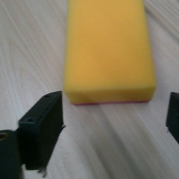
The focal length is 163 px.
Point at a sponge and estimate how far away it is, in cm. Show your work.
Location: (109, 48)
Endpoints: (65, 52), (150, 52)
Size in pixels = 150 - 65 = 85 px
Real size ≈ 6.9 cm
Distance = focal length · real size / size in pixels = 163 · 6.9 / 85 = 13.2 cm
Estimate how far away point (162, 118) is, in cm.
13.5
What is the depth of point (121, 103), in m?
0.14
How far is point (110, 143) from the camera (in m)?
0.13
